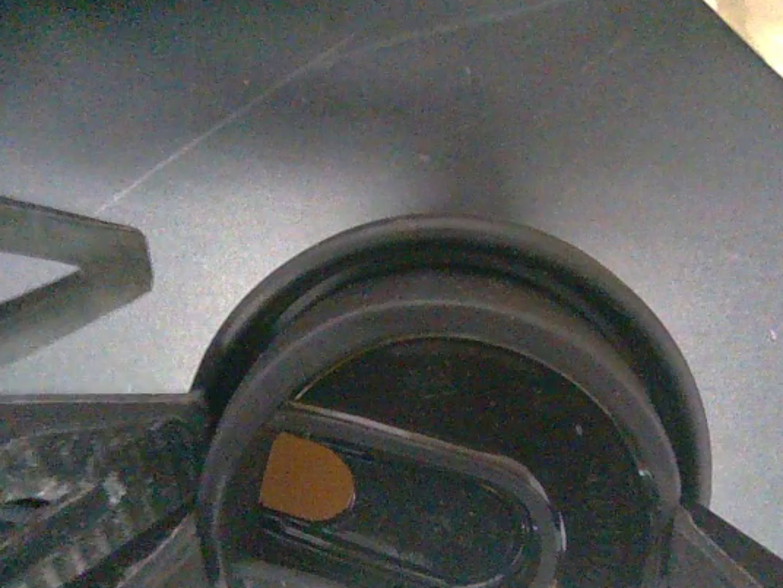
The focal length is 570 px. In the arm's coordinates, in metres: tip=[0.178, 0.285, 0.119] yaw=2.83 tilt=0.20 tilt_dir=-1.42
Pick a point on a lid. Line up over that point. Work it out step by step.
Lid: at (441, 458)
Where the gripper would land: (437, 512)
Gap right in the image ≈ 0.001 m
Gap up in the image ≈ 0.016 m
Image right, in the arm's axes = (cos(yaw), sin(yaw)) = (cos(2.83), sin(2.83)) = (-0.952, 0.307)
Image up, in the arm's axes = (-sin(yaw), cos(yaw)) = (-0.307, -0.952)
Move = gap right * image right + gap up * image up = 0.001 * (-0.952, 0.307) + 0.016 * (-0.307, -0.952) = (-0.006, -0.015) m
Target = tip + move = (0.178, 0.285) + (-0.006, -0.015) = (0.172, 0.270) m
Length of the move = sqrt((-0.006)^2 + (-0.015)^2) = 0.016 m
Lined up before moving (within 0.02 m)? 0.016 < 0.02, so yes
